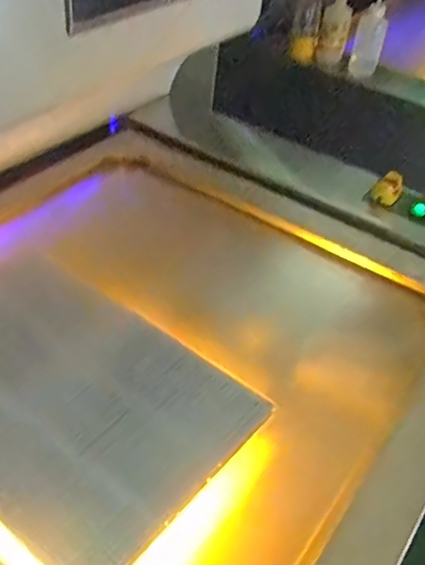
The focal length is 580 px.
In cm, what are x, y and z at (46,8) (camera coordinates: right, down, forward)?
(-24.9, -41.1, 87.3)

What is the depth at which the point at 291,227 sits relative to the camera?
1091 millimetres

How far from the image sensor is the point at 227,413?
804 mm

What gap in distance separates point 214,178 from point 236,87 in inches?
16.08

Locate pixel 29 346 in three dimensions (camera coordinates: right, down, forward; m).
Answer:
(-0.278, 0.098, 0.866)

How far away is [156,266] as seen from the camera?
4.179 feet

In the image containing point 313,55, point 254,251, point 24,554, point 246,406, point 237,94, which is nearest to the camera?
point 24,554

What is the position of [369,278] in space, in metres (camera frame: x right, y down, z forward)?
(0.281, -0.006, 1.045)

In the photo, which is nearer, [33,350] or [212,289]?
[33,350]

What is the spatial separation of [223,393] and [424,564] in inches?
57.50

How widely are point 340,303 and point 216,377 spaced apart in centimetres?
38.9

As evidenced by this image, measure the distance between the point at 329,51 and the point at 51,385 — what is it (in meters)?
1.326

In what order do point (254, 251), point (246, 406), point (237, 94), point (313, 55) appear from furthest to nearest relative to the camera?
1. point (313, 55)
2. point (237, 94)
3. point (254, 251)
4. point (246, 406)

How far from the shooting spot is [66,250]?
1.269 metres

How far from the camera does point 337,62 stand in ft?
5.662

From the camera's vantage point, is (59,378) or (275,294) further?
(275,294)

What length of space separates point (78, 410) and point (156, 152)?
0.600 metres

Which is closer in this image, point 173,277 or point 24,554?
point 24,554

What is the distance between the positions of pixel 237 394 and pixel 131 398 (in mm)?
154

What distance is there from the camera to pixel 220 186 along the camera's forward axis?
1176 mm

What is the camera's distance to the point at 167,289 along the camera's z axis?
50.76 inches

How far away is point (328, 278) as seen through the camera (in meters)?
1.104

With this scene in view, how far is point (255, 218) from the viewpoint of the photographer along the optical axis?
112.5 centimetres
